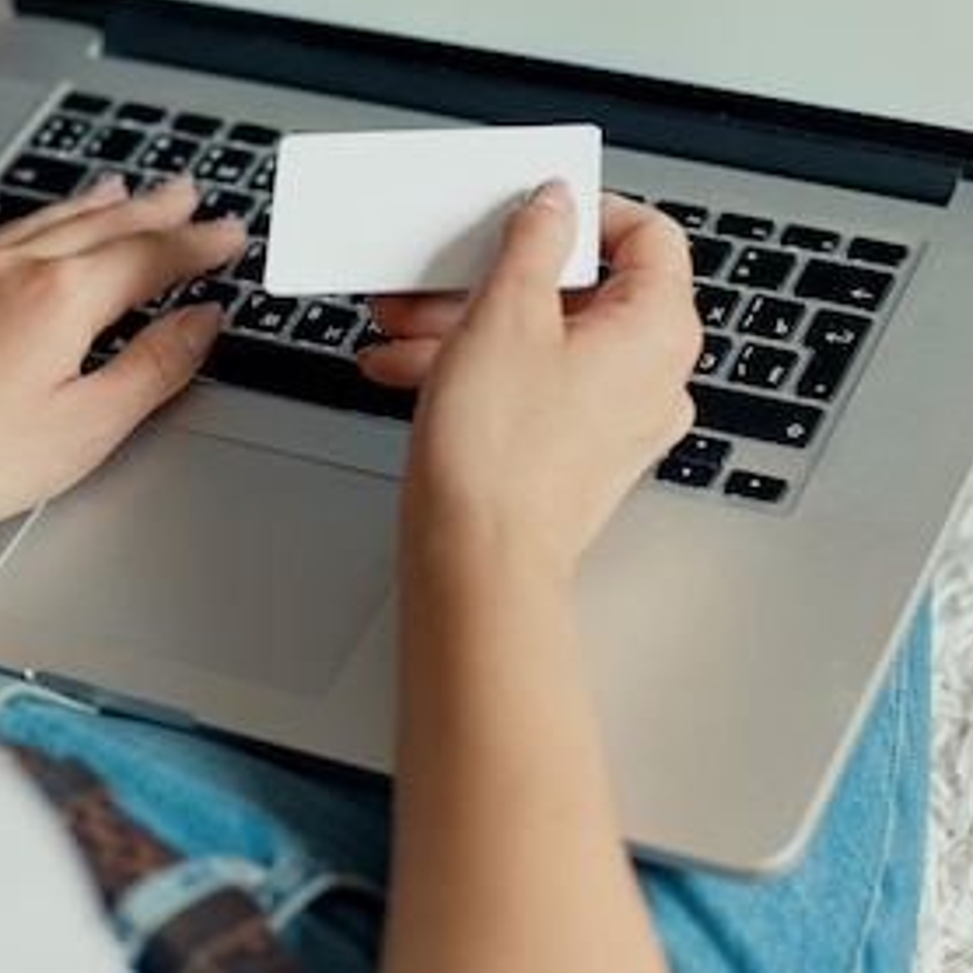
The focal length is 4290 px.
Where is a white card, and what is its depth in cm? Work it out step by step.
Location: (421, 204)
Endpoints: (267, 232), (600, 176)
Size in the image = sqrt((600 - 267)**2 + (232 - 176)**2) = 338 px
Actual size ~ 8.7 cm
Depth = focal length * actual size / size in the image = 4290 * 8.7 / 338 = 110.4 cm
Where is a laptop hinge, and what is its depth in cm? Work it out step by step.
Location: (519, 99)
Endpoints: (106, 22), (953, 183)
Size in the image = sqrt((953 - 106)**2 + (183 - 22)**2) = 862 px
Actual size ~ 25.4 cm
Depth = focal length * actual size / size in the image = 4290 * 25.4 / 862 = 126.4 cm
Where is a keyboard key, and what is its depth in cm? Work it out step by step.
Location: (302, 376)
Endpoints: (208, 355), (411, 407)
Size in the image = sqrt((411 - 208)**2 + (407 - 355)**2) = 210 px
Actual size ~ 5.8 cm
Depth = focal length * actual size / size in the image = 4290 * 5.8 / 210 = 118.5 cm
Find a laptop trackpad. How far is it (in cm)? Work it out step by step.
Location: (208, 558)
Endpoints: (1, 558), (393, 561)
Size in the image = sqrt((393 - 1)**2 + (561 - 558)**2) = 392 px
Actual size ~ 10.5 cm
Depth = focal length * actual size / size in the image = 4290 * 10.5 / 392 = 114.9 cm
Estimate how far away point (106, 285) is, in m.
1.171
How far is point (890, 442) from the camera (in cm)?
113.7
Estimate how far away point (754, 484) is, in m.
1.131
